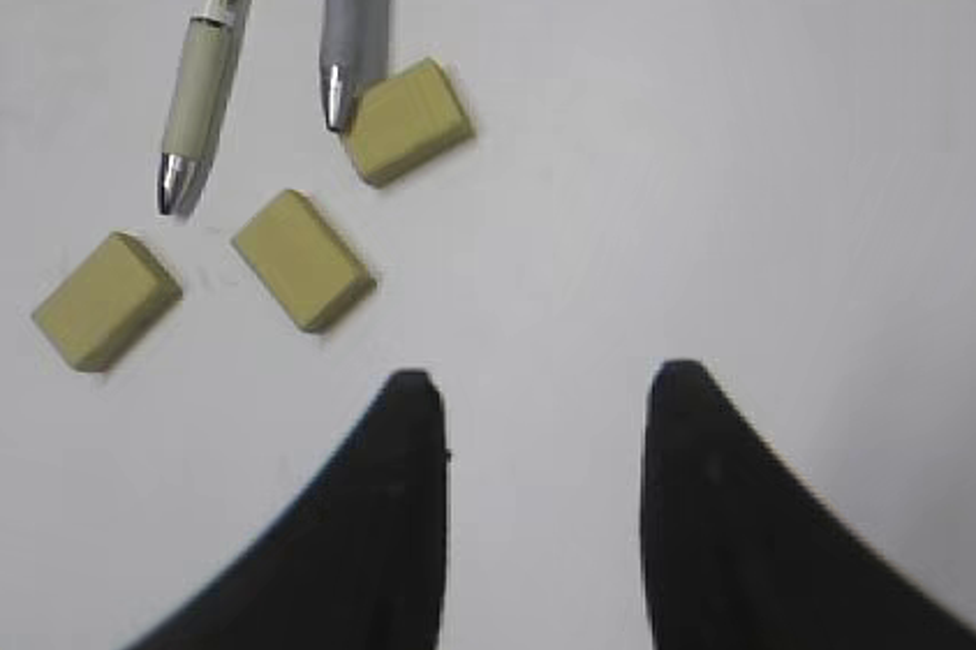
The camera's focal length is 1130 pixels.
From end to end, how long is the eraser at pixel (301, 257)?
a: 5.9 centimetres
b: 10.5 centimetres
c: 3.3 centimetres

c: 3.3 centimetres

the eraser at pixel (301, 257) how wide

2.2 centimetres

Please tell me the depth of the eraser at pixel (301, 257) as seen from the camera.
a: 27.9 centimetres
b: 7.4 centimetres
c: 54.2 centimetres
d: 14.4 centimetres

a: 27.9 centimetres

